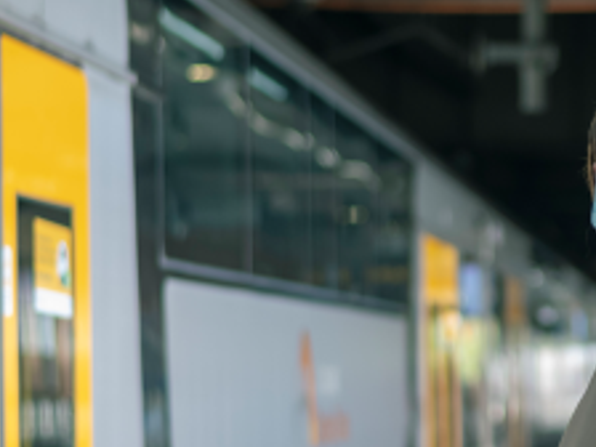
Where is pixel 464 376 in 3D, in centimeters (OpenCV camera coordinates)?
(102, 94, 1070)

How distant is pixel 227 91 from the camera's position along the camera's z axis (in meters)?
5.38

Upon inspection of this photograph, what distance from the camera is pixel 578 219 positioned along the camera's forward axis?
31260 millimetres

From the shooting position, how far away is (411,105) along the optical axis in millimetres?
17102

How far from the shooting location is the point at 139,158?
15.1 feet

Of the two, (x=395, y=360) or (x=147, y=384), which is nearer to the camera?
(x=147, y=384)

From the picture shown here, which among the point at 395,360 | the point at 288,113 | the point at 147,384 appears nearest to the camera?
the point at 147,384

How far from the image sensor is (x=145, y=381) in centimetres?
457

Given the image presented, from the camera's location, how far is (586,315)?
21.2 metres

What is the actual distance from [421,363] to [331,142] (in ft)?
8.22

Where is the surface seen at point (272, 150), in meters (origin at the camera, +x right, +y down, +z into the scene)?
(-0.08, -0.24, 5.90)

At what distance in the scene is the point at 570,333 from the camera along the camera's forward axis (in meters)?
18.7

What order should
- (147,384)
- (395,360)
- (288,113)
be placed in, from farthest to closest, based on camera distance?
(395,360), (288,113), (147,384)

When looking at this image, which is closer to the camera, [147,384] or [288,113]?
[147,384]

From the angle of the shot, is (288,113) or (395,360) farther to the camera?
(395,360)

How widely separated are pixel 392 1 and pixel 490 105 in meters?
5.74

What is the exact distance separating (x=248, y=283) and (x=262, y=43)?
2.67 ft

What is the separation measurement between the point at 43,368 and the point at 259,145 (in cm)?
197

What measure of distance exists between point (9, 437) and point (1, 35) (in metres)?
0.83

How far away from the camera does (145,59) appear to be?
4681 mm

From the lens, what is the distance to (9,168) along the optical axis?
3.72 metres

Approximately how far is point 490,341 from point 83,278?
807cm

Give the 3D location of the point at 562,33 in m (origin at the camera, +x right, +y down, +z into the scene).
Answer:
(2.39, -1.74, 15.67)
